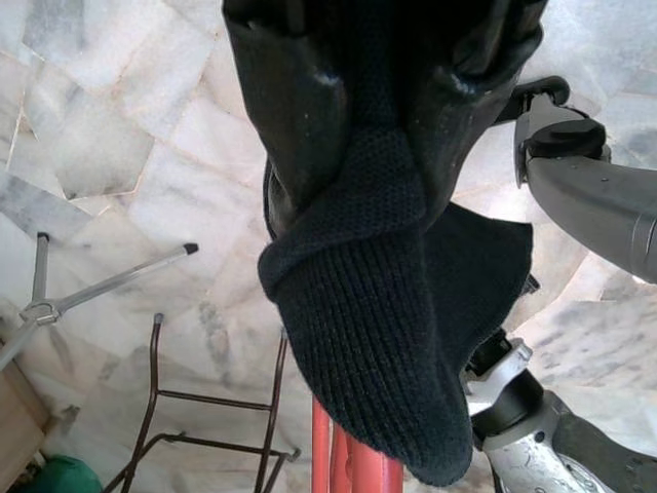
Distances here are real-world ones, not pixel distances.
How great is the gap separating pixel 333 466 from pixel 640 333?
1.217 m

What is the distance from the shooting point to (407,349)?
0.062 m

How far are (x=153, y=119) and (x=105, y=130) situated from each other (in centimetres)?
13.0

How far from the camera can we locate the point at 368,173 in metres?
0.062

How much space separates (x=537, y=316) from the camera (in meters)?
1.041

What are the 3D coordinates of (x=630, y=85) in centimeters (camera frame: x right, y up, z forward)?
(54.8, 30.6, 73.4)

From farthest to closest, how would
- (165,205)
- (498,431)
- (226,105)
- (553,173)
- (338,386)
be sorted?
(165,205)
(226,105)
(553,173)
(498,431)
(338,386)

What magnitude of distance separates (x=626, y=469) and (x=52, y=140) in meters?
1.189

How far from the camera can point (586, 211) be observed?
0.343 meters

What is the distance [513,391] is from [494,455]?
49 mm

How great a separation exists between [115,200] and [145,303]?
33.6 centimetres

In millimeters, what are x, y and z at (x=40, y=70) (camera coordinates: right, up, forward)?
(-634, 407, 897)

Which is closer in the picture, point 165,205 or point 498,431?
point 498,431

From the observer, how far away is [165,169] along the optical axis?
976 mm

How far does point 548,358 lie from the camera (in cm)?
110.7

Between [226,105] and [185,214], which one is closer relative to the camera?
[226,105]

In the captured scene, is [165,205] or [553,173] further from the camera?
[165,205]

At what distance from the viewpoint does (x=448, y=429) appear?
0.065 meters

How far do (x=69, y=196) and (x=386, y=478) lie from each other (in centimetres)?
119.2

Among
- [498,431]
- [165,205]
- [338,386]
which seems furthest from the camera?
[165,205]

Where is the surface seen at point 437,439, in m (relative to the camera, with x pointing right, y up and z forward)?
(0.017, -0.029, 0.064)

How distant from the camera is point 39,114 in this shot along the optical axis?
950mm

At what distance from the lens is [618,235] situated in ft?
1.022
